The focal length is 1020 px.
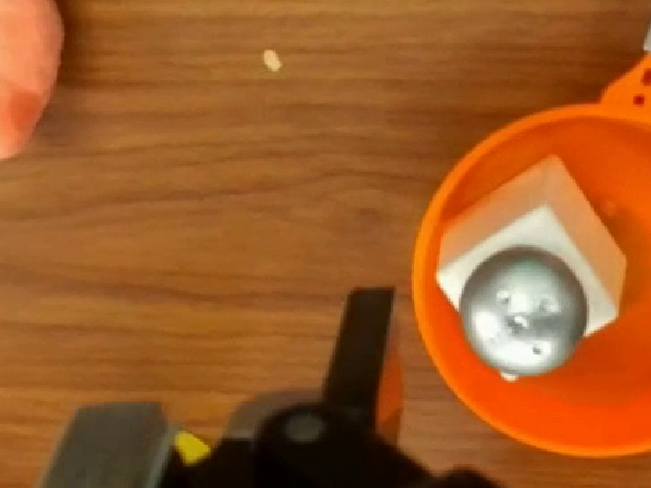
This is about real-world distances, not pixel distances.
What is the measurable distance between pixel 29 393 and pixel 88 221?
2.46 inches

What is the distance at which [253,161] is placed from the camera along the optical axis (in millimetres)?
284

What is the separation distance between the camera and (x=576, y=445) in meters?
0.253

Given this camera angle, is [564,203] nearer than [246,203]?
Yes

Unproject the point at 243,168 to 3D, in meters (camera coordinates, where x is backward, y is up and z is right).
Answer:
(-0.285, 0.021, -0.022)

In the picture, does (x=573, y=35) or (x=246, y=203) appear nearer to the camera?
(x=573, y=35)

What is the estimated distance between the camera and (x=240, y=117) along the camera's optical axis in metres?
0.280

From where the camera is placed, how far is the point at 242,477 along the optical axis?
117mm

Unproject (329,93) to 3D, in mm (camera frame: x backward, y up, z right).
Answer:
(-272, 40, 1)

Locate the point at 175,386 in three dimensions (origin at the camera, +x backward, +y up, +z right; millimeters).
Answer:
(-317, -42, -43)

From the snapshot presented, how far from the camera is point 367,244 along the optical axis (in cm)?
28.5

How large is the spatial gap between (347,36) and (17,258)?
0.119 metres

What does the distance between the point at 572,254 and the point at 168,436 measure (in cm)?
11.5

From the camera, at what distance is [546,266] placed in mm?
195

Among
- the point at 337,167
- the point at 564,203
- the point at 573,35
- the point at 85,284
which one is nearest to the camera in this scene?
the point at 564,203

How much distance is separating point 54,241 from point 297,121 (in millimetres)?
82

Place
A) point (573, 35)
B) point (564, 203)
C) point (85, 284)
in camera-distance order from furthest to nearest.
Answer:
point (85, 284) > point (573, 35) > point (564, 203)

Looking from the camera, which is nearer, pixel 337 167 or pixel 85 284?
pixel 337 167

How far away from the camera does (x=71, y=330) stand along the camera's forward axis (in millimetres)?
318

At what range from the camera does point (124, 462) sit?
0.363ft

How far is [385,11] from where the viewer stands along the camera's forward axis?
26.0 centimetres

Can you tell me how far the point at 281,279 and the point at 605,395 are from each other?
0.097m

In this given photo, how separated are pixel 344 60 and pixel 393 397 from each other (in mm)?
150
